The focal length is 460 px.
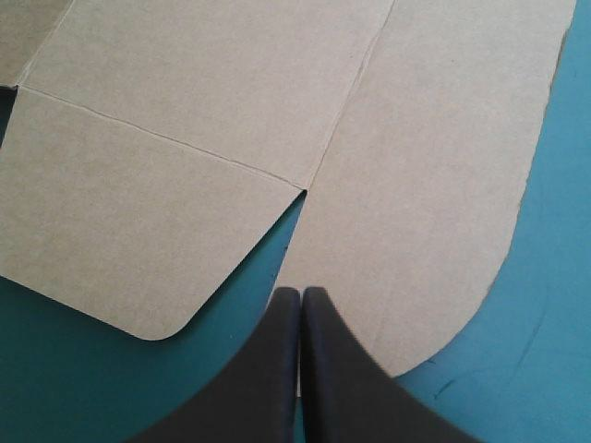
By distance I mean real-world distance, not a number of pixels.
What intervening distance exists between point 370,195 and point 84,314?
0.15 metres

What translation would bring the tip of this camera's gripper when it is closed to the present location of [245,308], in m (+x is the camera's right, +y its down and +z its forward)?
(-0.024, 0.018, 0.087)

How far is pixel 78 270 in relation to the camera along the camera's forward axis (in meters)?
0.22

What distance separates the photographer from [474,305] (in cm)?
20.0

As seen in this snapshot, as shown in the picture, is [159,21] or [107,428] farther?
[159,21]

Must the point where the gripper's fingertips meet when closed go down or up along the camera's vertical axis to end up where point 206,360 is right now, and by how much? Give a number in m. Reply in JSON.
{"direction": "down", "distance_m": 0.039}

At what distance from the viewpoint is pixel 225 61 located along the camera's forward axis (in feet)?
0.84

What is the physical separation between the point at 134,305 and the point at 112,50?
15.2 centimetres

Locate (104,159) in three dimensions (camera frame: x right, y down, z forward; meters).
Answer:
(-0.101, -0.022, 0.245)

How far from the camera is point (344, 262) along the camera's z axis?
0.699ft

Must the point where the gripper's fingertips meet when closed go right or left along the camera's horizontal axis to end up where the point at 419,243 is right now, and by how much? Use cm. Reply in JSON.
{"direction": "right", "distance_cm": 5.7}

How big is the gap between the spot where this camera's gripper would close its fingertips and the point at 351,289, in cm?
9.0

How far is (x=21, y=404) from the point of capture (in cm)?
20.7

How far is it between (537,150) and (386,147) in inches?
2.80

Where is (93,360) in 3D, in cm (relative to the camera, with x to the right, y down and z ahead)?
(-9.1, 7.3, 20.9)

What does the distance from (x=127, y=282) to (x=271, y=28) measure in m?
0.16

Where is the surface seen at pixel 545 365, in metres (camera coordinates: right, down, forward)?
(0.104, 0.069, 0.191)

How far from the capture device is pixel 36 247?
0.758 feet

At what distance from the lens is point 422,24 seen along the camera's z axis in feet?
0.82

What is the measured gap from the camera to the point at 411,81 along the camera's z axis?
0.788 feet

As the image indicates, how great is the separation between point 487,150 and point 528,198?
2.9cm

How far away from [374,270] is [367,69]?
0.11 m

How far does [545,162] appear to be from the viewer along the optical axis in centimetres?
21.9
